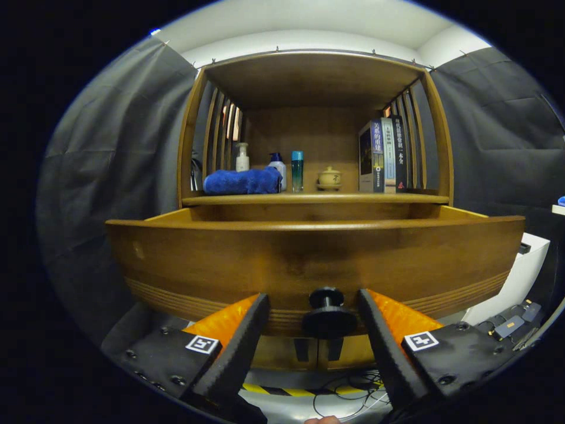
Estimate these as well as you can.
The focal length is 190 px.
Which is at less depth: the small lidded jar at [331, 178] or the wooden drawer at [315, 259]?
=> the wooden drawer
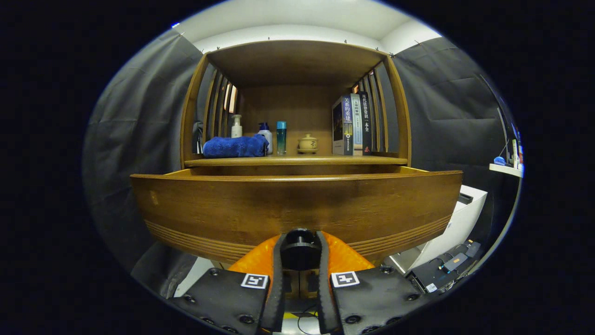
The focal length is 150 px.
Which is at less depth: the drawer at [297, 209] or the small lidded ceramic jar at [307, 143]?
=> the drawer
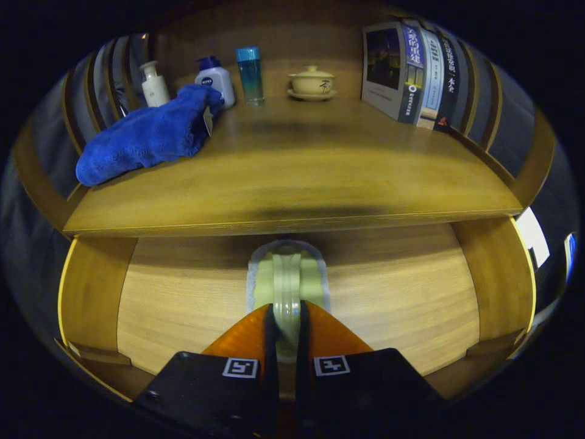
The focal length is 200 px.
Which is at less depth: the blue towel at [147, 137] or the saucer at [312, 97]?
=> the blue towel
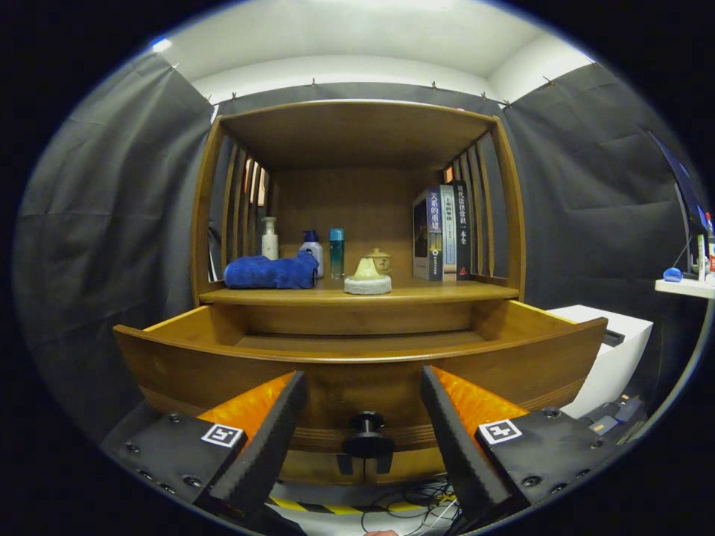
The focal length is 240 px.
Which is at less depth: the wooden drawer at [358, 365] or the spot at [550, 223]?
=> the wooden drawer at [358, 365]
